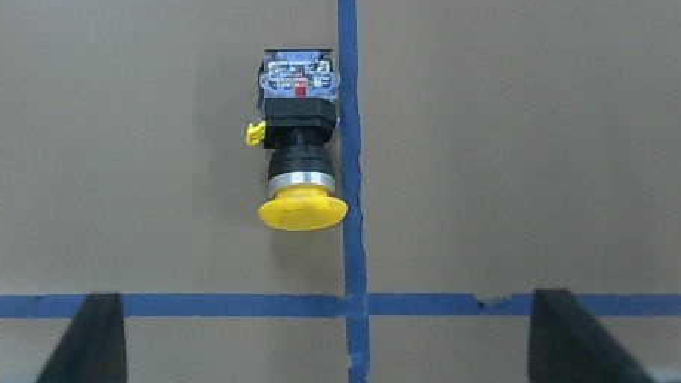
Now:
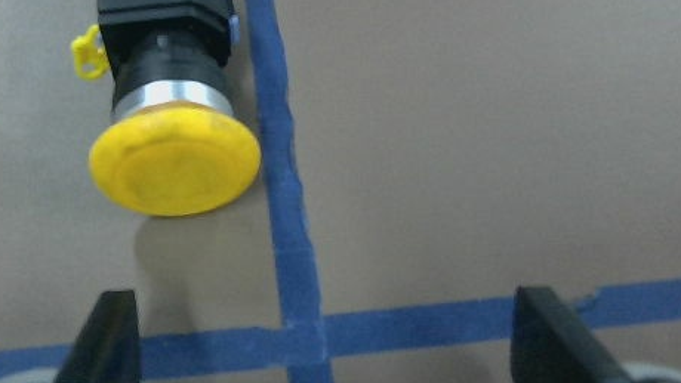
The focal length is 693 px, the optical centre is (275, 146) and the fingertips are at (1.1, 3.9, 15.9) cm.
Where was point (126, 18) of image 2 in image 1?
[281, 123]
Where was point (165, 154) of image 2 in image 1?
[301, 213]
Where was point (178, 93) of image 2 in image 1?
[309, 179]
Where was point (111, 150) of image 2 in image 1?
[275, 209]
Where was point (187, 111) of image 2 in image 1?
[314, 192]
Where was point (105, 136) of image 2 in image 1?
[271, 202]
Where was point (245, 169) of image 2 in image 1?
[338, 218]
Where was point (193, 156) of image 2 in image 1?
[314, 214]
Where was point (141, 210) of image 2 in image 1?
[277, 227]
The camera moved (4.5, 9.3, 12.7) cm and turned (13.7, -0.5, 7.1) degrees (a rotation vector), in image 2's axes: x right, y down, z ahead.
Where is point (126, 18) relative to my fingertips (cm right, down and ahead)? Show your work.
Match in image 1: (281, 123)
Lens distortion: small
Corrected for the turn = (281, 123) rotated by (-13.7, 0.5, -7.1) degrees = (295, 289)
Parallax in y = 289 - 18 = 271 px
Pixels from centre = 289 - 146 = 143 px
Depth = (focal length * move down - pixels from centre * move ahead) / parallax = (693 * 9.3 - 143 * 12.7) / 271 = (6444.9 - 1816.1) / 271 = 4628.8 / 271 = 17.1 cm
Right of the camera = (x - centre x) * depth / focal length = (126 - 275) * 17.1 / 693 = -3.7 cm
Down from the camera = (y - centre y) * depth / focal length = (18 - 146) * 17.1 / 693 = -3.2 cm
Offset = (right, down, depth) - fingertips = (-3.7, -3.2, 17.1) - (1.1, 3.9, 15.9) = (-4.8, -7.1, 1.2) cm
Between the fingers? no
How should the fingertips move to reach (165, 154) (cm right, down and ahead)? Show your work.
Match in image 1: (301, 213)
Lens distortion: small
Corrected for the turn = (301, 213) rotated by (-13.7, 0.5, -7.1) degrees = (328, 383)
Parallax in y = 383 - 154 = 229 px
Pixels from centre = 383 - 146 = 237 px
Depth = (focal length * move down - pixels from centre * move ahead) / parallax = (693 * 9.3 - 237 * 12.7) / 229 = (6444.9 - 3009.9) / 229 = 3435 / 229 = 15.0 cm
Right of the camera = (x - centre x) * depth / focal length = (165 - 275) * 15.0 / 693 = -2.4 cm
Down from the camera = (y - centre y) * depth / focal length = (154 - 146) * 15.0 / 693 = 0.2 cm
Offset = (right, down, depth) - fingertips = (-2.4, 0.2, 15.0) - (1.1, 3.9, 15.9) = (-3.5, -3.7, -0.9) cm
Between the fingers? no
